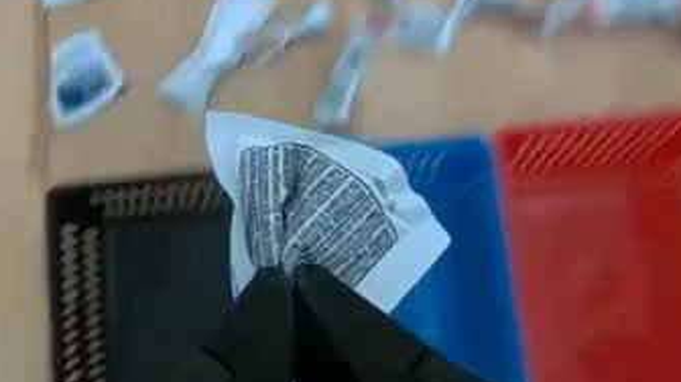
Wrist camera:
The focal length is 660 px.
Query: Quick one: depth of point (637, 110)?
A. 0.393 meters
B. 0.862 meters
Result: A
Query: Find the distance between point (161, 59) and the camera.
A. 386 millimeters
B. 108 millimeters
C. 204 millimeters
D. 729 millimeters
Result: A
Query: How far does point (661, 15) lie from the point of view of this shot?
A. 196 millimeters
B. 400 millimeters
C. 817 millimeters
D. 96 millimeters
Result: B
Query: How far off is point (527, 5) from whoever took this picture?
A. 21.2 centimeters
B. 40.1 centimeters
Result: B
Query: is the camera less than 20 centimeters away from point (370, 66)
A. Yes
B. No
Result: B
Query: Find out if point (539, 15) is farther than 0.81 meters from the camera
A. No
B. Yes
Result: A
